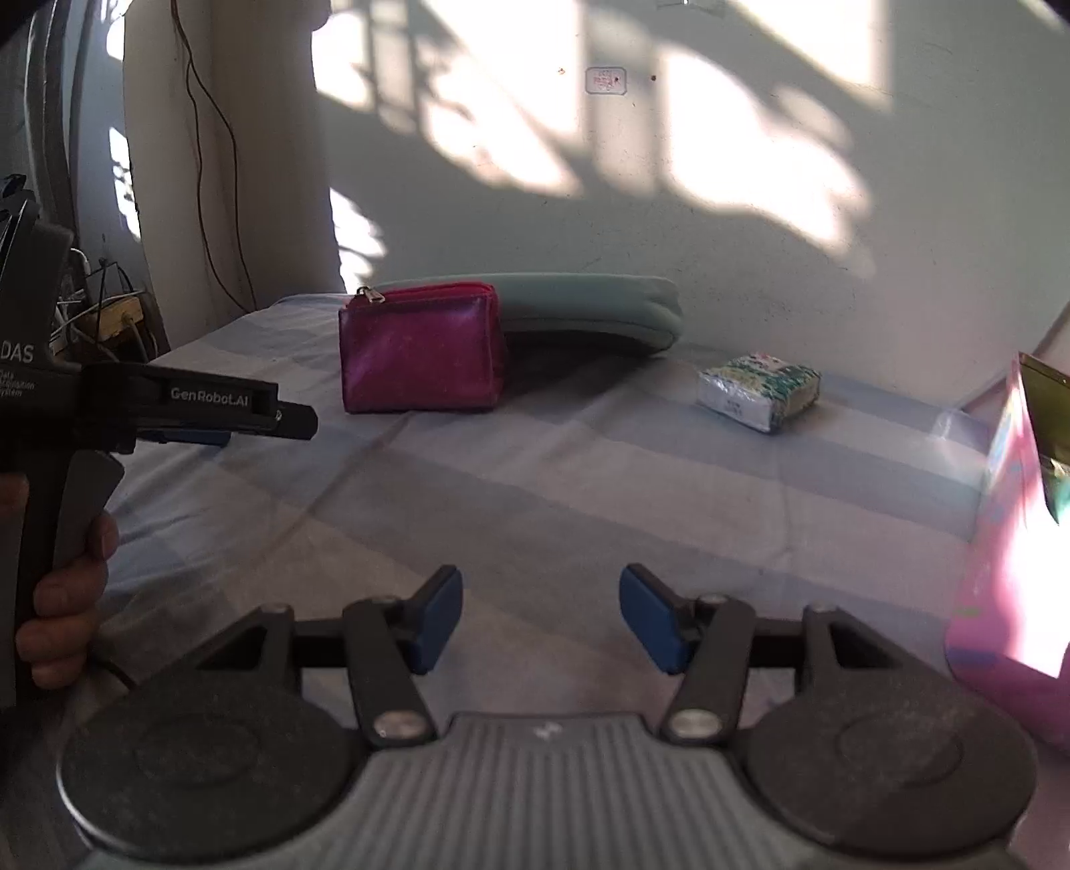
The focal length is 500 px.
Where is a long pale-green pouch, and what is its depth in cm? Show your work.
Location: (589, 305)
Edge pixels: (527, 334), (532, 272)
Apparent span = sqrt((532 - 527)^2 + (334 - 272)^2) = 62 px
Physical span ≈ 3.8 cm
Depth = focal length * physical span / apparent span = 500 * 3.8 / 62 = 30.6 cm
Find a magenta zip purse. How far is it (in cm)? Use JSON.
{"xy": [420, 349], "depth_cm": 27.0}
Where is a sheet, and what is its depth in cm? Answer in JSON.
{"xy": [602, 482], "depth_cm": 23.1}
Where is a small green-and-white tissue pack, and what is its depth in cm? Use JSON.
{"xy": [759, 390], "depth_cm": 26.2}
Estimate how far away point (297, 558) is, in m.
0.191
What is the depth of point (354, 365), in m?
0.280
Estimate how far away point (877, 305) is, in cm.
30.9
